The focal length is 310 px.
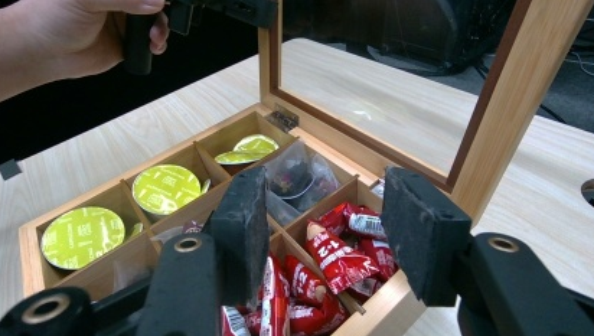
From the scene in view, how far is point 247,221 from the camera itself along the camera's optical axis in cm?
7.1

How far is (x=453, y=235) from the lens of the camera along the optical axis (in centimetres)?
7.0

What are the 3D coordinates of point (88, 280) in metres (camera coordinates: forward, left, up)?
(0.208, 0.139, -0.075)

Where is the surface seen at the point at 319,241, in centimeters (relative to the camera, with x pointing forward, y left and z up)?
(18.6, -1.3, -4.4)

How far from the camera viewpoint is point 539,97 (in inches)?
5.70

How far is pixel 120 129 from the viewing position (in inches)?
18.67

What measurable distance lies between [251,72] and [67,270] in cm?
41.7

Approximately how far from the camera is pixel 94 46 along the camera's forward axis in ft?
0.885

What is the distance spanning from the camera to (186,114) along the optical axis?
0.478 metres

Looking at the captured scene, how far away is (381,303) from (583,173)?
275mm

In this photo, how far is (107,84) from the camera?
0.873 metres

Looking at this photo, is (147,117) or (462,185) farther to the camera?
(147,117)

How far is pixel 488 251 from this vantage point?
6.3 centimetres

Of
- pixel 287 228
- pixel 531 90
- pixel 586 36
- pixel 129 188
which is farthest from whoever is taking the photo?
pixel 586 36

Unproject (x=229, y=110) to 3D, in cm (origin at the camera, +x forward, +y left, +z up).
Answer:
(46.9, 10.0, 8.6)

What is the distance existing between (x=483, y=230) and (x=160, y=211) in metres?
0.270

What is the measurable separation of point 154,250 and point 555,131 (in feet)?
1.374

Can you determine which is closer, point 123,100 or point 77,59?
point 77,59

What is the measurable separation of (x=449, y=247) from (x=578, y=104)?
5.753 ft

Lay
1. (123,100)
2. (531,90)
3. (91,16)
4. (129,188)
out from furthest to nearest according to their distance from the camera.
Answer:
(123,100) > (129,188) > (91,16) > (531,90)

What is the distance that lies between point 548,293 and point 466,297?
17mm

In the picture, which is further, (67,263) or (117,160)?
(117,160)

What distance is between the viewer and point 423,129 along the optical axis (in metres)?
0.211
